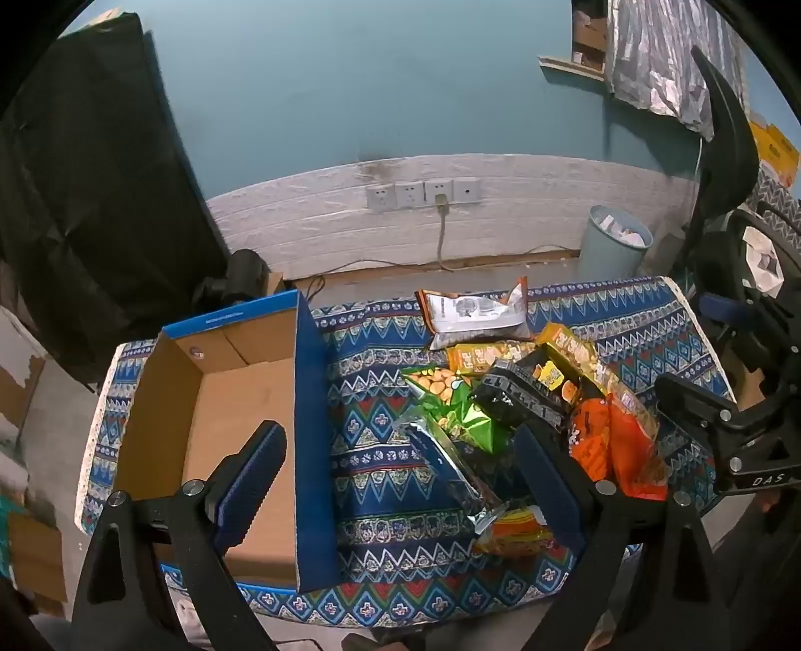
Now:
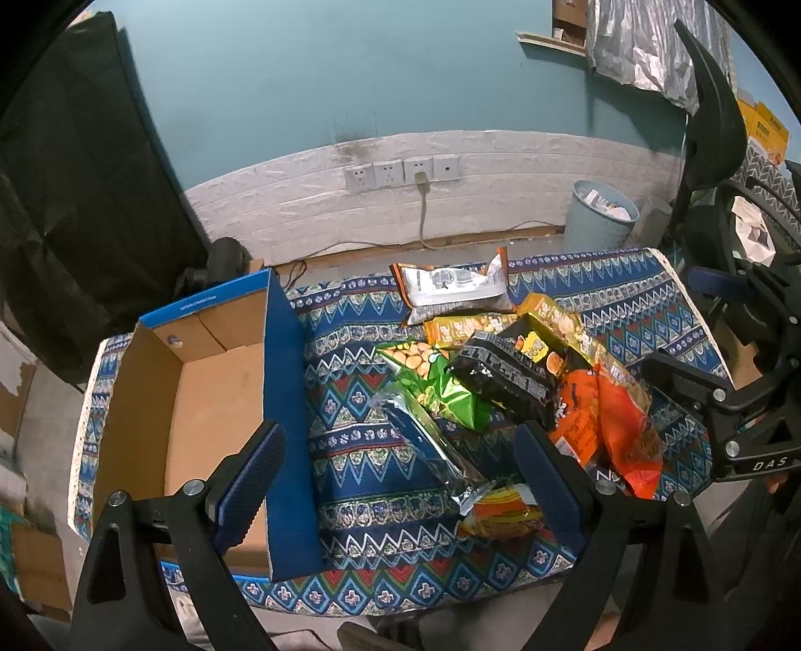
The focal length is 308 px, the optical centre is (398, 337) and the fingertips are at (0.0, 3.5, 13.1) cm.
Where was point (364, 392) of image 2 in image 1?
[387, 414]
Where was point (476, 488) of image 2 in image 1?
[492, 509]
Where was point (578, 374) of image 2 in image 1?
[591, 403]
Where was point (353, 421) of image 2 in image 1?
[375, 442]
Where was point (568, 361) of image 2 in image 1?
[582, 389]
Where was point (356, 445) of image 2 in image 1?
[378, 465]
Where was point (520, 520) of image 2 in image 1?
[533, 540]
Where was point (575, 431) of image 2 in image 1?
[587, 458]
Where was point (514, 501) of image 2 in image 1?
[529, 522]
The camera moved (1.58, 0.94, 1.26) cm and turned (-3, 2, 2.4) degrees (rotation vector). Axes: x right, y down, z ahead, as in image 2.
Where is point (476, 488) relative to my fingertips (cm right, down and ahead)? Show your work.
In image 1: (492, 509)
Lens distortion: too large to triangulate
Depth by eye ≈ 25.5 cm
Right of the camera ≈ 7.3 cm
Down from the camera ≈ 14.0 cm
From the fingertips = (right, down, depth) − fingertips = (7.3, 14.0, 25.5) − (0.0, 3.5, 13.1) = (7.3, 10.5, 12.4) cm
Would the fingertips close on that exact spot? no
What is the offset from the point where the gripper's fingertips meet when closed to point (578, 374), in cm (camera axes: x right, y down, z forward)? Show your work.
In image 1: (591, 403)
Lens distortion: too large to triangulate
Depth by eye ≈ 26.9 cm
Right of the camera ≈ 18.1 cm
Down from the camera ≈ 3.7 cm
From the fingertips = (right, down, depth) − fingertips = (18.1, 3.7, 26.9) − (0.0, 3.5, 13.1) = (18.1, 0.2, 13.8) cm
Would the fingertips close on that exact spot? no
